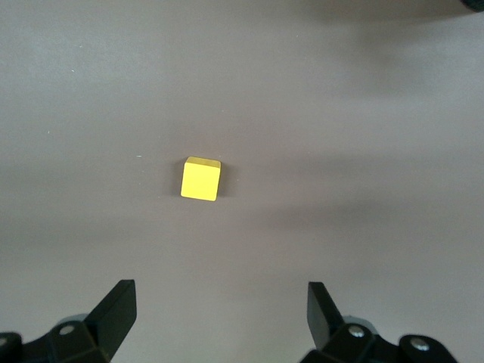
<question>Depth estimate for the block near (201,179), please. [centimeters]</question>
<answer>40.3 centimetres</answer>
<question>Gripper needs to go left or right to reach the block near (201,179)?</question>
<answer>left</answer>
